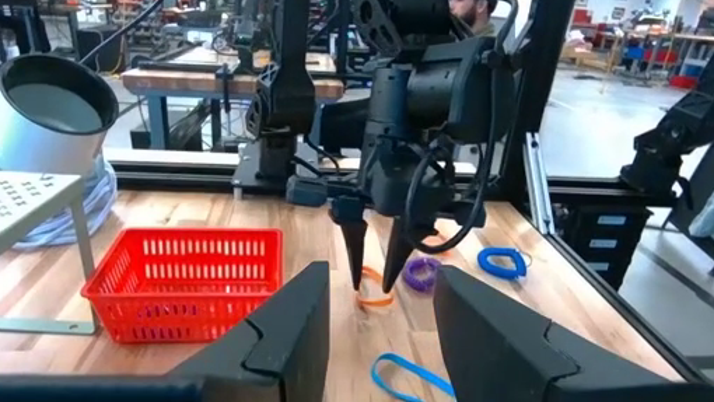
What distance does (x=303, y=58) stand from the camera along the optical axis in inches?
22.93

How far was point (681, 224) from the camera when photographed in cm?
280.3

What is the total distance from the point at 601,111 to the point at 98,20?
4255mm

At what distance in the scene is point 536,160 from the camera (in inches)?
26.10

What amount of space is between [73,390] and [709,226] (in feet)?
10.316

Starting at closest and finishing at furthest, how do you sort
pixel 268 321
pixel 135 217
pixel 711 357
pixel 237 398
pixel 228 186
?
pixel 237 398, pixel 268 321, pixel 135 217, pixel 228 186, pixel 711 357

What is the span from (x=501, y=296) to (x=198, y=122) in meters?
2.159

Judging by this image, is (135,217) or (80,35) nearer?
(135,217)

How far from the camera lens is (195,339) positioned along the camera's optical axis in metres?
0.371

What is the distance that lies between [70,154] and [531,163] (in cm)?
58.9

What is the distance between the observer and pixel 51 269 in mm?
453

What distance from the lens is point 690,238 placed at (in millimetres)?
2678

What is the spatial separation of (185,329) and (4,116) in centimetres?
28.7

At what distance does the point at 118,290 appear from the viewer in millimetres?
390

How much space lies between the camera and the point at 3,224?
10.26 inches

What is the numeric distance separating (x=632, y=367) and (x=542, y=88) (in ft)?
2.163

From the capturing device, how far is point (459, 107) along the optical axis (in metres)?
0.333

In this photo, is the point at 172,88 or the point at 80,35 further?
the point at 80,35

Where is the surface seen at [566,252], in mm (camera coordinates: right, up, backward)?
(264, -66, -578)

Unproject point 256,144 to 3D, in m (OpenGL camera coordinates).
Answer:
(-0.173, 0.096, -0.779)

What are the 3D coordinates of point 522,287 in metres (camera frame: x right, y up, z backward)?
(0.179, -0.094, -0.494)

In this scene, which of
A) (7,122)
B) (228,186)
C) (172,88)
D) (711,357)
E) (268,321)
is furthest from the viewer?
(711,357)

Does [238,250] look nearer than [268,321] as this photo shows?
No
